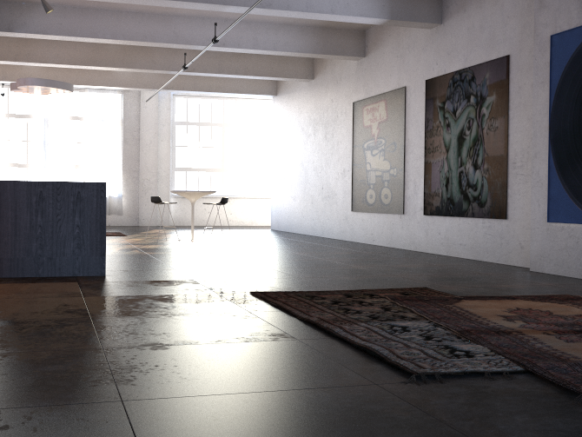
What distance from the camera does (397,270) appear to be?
8896mm

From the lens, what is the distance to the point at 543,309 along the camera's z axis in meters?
5.62

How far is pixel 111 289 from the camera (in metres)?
6.72

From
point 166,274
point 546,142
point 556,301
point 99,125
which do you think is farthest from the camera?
point 99,125

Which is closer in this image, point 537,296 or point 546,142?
point 537,296

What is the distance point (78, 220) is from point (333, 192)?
8644mm

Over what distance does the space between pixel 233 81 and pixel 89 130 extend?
4500mm

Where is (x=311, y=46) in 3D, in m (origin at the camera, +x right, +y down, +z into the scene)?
(0.37, -3.14, 14.01)

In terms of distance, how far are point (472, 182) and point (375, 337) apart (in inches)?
264

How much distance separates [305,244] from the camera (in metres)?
13.7

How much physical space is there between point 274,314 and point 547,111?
4906mm

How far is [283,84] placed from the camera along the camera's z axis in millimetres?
19256

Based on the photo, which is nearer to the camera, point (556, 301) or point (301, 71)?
point (556, 301)

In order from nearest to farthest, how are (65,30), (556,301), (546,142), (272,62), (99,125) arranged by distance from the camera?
(556,301) → (546,142) → (65,30) → (272,62) → (99,125)

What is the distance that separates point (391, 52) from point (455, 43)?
2.20 metres

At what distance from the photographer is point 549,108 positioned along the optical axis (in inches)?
343

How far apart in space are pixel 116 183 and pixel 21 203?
13.8m

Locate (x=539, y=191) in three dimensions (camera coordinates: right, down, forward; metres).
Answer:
(2.88, -0.31, 8.92)

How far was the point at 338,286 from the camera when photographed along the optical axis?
7.22 meters

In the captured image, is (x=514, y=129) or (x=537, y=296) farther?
(x=514, y=129)

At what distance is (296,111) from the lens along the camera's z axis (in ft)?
59.9

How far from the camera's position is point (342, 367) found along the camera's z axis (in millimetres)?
3747

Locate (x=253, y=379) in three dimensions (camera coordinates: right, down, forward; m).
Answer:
(-0.17, 0.72, 3.47)
